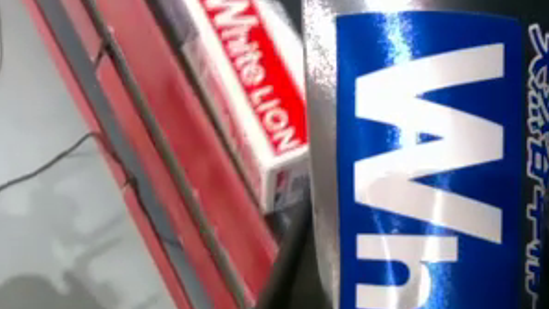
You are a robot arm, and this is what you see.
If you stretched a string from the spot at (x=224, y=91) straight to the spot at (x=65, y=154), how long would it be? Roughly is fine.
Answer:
about 41 inches
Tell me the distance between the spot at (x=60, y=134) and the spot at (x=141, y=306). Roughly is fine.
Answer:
about 15 inches
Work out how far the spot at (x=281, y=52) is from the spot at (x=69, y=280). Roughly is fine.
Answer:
about 39 inches
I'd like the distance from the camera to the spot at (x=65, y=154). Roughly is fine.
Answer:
about 49 inches
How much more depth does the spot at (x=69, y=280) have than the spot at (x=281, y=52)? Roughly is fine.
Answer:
about 35 inches
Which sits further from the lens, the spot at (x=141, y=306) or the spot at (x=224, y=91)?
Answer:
the spot at (x=141, y=306)
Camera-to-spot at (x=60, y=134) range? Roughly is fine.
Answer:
about 50 inches
